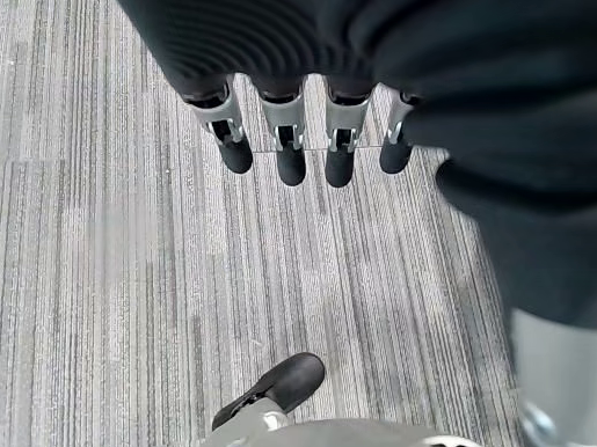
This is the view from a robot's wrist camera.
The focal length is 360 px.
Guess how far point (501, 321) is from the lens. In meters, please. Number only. 0.614
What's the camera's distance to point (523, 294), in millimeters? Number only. 101
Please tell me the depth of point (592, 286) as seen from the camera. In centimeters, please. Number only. 8.1
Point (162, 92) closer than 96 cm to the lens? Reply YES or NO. YES
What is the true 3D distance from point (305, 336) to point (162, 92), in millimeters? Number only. 485
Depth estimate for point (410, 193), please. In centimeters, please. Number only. 65.8
